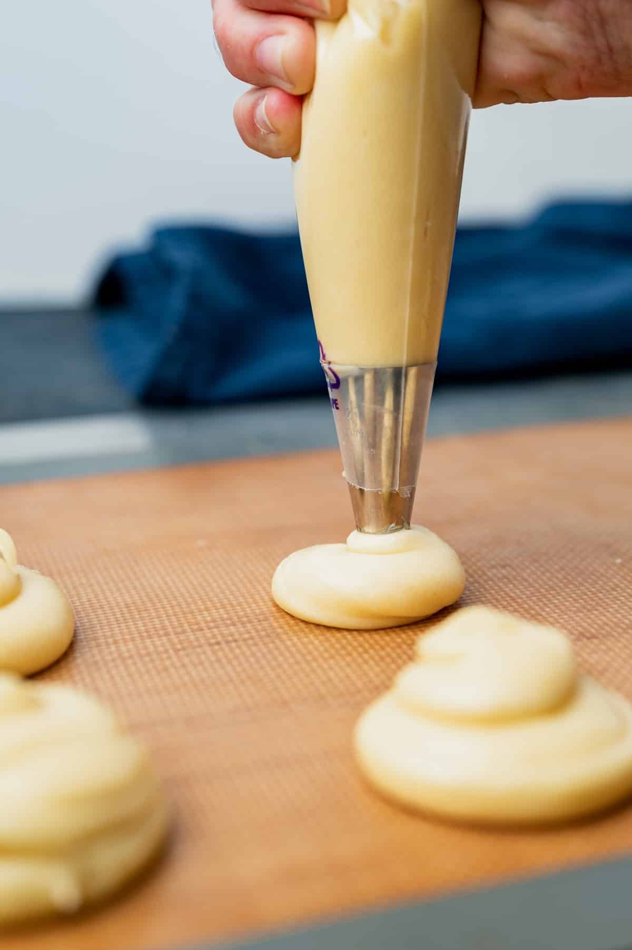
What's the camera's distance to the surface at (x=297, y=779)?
0.32 metres
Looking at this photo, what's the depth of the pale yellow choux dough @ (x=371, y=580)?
0.38 metres
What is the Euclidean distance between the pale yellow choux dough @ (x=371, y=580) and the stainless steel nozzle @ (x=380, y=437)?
0.03 metres
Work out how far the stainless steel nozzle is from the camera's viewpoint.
0.38 metres
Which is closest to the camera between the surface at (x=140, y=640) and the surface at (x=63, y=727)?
the surface at (x=63, y=727)
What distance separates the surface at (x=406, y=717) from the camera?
0.32 metres
